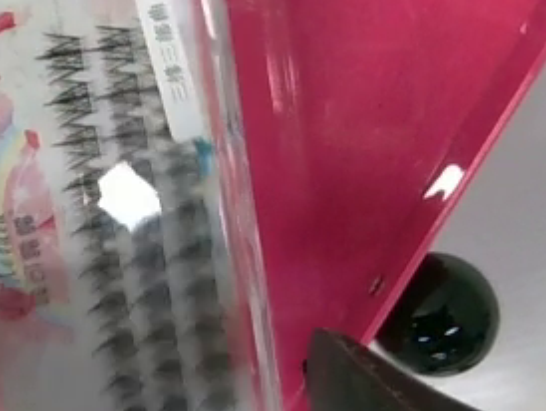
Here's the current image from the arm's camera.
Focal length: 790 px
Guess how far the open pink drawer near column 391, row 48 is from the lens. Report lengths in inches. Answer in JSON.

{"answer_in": 8.2}

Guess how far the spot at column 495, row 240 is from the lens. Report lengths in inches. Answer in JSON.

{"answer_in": 12.7}

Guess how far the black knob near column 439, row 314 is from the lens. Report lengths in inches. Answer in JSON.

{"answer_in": 7.6}

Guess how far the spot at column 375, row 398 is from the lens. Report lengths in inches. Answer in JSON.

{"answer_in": 4.4}

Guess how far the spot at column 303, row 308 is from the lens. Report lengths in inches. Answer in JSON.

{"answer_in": 8.7}

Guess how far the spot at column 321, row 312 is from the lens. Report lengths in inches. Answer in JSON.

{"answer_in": 8.6}

